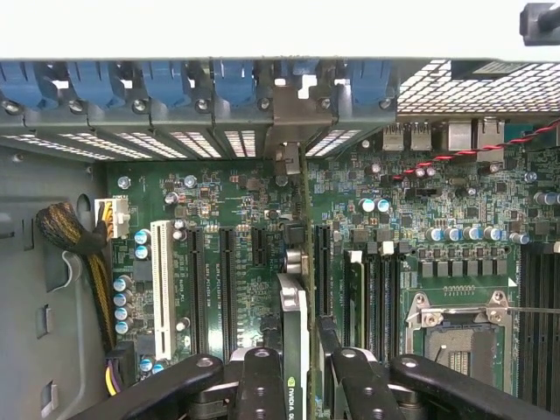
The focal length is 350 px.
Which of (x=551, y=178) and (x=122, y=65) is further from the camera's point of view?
(x=551, y=178)

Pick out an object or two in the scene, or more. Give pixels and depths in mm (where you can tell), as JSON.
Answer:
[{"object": "motherboard", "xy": [220, 211], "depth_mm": 222}, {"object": "gpu", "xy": [293, 329]}]

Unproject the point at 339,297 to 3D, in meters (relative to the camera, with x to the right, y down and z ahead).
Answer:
(0.040, 0.055, 0.228)

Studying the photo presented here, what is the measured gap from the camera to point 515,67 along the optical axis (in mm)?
90

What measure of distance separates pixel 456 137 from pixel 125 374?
24.2 centimetres

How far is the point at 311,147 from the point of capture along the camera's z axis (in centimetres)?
17.8

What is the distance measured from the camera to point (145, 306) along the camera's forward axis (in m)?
0.221

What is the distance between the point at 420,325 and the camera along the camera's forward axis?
0.231m

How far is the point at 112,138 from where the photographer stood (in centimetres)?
13.4

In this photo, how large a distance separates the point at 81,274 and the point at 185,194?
75 mm

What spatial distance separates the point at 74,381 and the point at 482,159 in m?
0.263

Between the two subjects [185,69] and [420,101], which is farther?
[420,101]

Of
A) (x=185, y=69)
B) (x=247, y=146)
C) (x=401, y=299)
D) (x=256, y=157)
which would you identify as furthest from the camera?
(x=401, y=299)

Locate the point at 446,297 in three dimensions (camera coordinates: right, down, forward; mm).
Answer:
(114, 56, 232)

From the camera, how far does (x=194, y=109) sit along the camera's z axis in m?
0.112

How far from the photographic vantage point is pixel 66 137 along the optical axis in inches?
5.15

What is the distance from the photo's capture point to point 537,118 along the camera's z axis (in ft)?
0.671

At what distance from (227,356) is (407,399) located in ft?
0.500
